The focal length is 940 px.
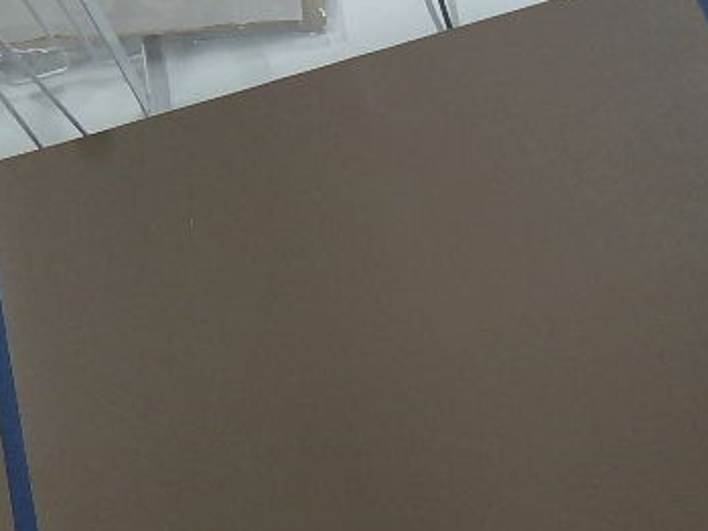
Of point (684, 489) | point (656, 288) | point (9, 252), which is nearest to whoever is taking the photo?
point (684, 489)

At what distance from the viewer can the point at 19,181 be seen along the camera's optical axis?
0.500m

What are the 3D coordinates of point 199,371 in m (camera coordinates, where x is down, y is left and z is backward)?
(0.051, 0.074, -0.455)

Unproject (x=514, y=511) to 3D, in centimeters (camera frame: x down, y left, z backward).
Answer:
(11.0, -7.2, -41.8)

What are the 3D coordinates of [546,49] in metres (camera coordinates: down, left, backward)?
(-0.115, -0.102, -0.501)

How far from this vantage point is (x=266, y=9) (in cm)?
63.4

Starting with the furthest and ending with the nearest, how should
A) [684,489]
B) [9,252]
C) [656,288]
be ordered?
[9,252], [656,288], [684,489]

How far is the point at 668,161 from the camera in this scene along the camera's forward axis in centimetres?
47.3

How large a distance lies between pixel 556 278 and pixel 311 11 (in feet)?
0.917

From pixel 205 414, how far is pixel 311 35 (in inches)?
11.77

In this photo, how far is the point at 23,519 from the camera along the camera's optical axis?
0.436 m

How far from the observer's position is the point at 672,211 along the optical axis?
18.21 inches

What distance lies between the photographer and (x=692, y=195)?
0.465 metres

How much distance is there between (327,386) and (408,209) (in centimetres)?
9.9

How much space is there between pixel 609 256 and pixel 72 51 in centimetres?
38.4

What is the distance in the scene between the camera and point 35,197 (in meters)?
0.495

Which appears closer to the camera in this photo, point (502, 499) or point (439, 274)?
point (502, 499)

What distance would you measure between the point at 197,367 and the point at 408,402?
103 mm

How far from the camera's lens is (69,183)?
49.7 cm

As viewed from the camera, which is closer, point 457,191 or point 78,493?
point 78,493

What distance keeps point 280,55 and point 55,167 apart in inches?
7.62

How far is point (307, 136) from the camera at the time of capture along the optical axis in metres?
0.495

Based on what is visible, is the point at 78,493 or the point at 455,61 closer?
the point at 78,493
